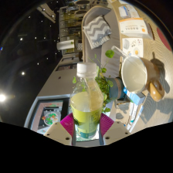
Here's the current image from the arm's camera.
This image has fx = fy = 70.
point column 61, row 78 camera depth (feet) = 8.4
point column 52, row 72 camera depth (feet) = 10.7
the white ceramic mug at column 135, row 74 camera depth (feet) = 0.4
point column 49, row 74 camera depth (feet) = 9.9
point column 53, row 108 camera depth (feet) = 4.8
